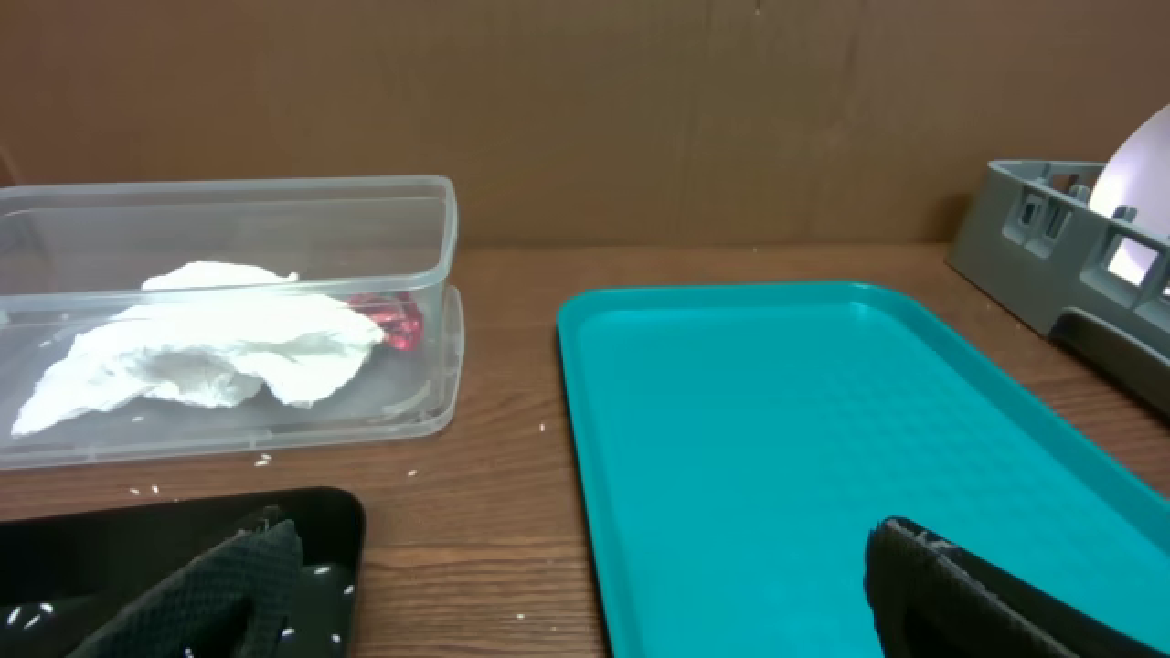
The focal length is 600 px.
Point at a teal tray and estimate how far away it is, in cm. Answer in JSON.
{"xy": [794, 413], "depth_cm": 38.8}
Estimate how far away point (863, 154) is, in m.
0.605
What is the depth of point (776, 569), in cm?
28.6
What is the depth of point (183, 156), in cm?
54.5
